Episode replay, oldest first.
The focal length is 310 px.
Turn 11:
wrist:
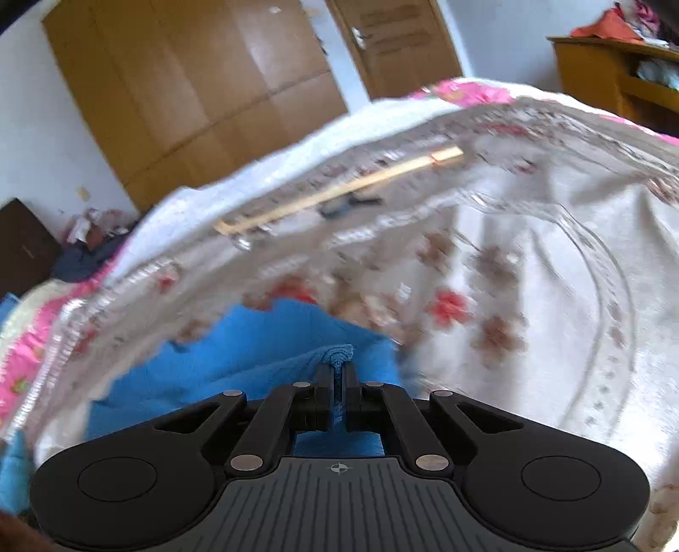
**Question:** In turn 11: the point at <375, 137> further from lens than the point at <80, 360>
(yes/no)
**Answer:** Yes.

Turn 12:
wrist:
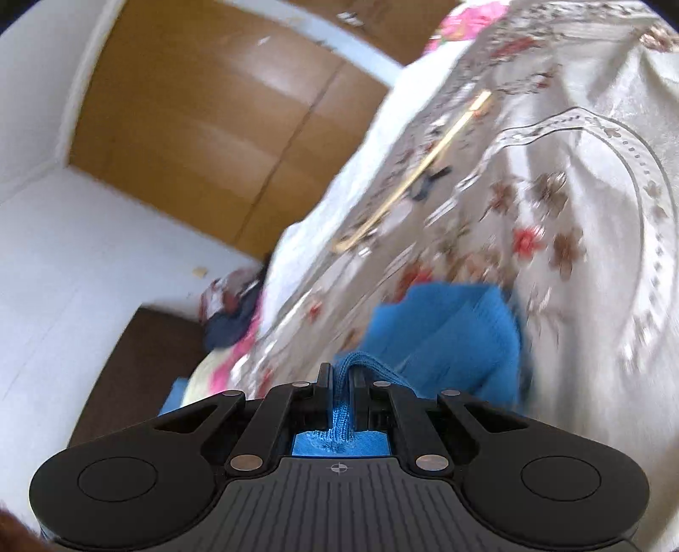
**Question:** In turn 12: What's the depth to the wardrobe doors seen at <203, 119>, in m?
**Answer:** 1.808

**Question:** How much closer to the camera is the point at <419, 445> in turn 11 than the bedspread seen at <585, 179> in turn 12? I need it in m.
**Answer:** 0.132

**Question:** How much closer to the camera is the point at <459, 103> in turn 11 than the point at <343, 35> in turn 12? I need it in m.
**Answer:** 1.190

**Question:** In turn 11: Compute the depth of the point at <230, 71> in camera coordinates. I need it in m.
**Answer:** 1.540

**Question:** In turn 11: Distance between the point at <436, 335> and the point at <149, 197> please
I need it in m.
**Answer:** 2.371

